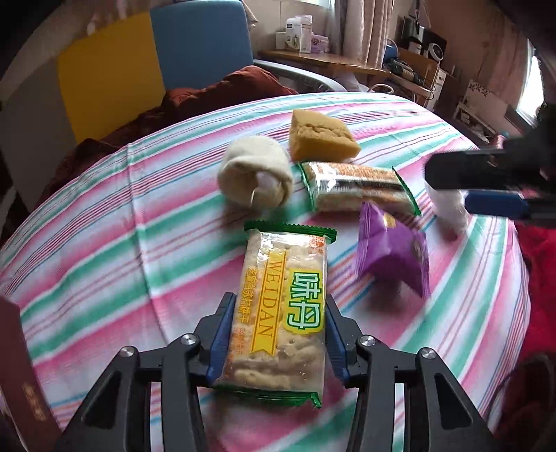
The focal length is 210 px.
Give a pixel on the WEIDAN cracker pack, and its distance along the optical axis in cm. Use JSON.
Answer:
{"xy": [283, 306], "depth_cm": 10.2}

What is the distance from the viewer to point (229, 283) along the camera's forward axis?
0.133 metres

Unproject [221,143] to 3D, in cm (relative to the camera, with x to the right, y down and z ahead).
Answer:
(-6.5, -11.9, 22.7)

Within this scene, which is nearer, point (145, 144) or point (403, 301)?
point (403, 301)

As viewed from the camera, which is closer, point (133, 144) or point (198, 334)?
point (198, 334)

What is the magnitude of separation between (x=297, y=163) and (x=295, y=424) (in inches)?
8.62

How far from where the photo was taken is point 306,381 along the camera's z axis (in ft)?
0.258

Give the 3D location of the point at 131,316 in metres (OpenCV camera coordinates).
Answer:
(-0.097, 0.049, 0.113)

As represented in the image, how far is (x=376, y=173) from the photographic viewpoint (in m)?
0.177

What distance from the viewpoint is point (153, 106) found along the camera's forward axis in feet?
1.806

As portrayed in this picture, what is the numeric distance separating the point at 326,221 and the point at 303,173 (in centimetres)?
5.2

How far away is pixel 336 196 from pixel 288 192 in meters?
0.040

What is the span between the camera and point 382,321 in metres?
0.120

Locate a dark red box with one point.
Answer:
(21,382)

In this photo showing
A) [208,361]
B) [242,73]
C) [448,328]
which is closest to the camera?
[208,361]

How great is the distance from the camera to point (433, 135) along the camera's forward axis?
0.312m

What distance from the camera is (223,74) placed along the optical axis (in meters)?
0.612

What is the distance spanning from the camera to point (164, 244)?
146 mm

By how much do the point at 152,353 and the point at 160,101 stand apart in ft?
2.693
